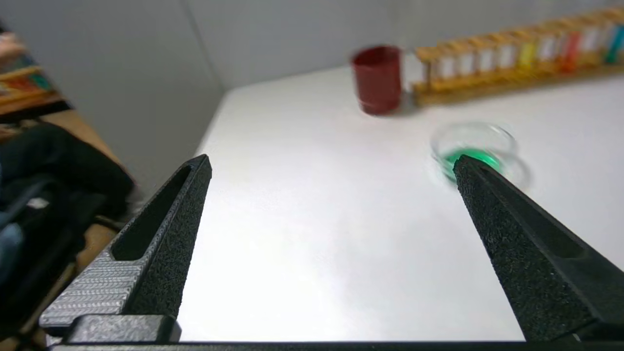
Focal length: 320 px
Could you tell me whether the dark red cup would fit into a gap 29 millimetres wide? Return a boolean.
False
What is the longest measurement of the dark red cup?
111 millimetres.
